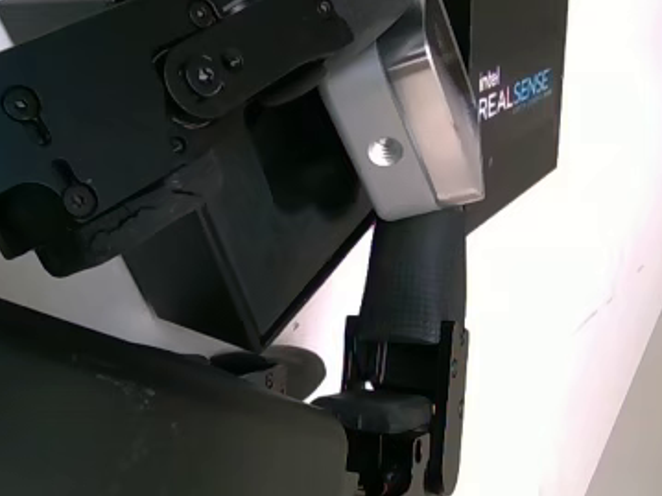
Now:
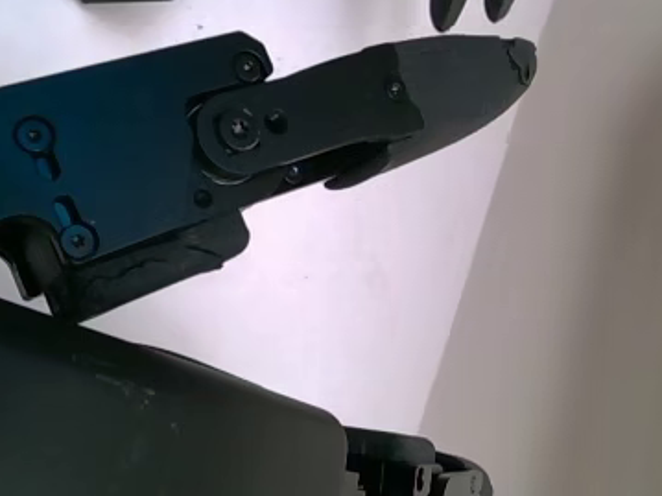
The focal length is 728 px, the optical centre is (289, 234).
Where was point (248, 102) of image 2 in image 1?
on the gripper
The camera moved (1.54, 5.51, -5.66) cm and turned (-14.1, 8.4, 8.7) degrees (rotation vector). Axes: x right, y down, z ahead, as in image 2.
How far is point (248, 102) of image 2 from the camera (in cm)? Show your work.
In image 1: it moves with the camera, so can't triangulate
Estimated depth ≈ 8.7 cm
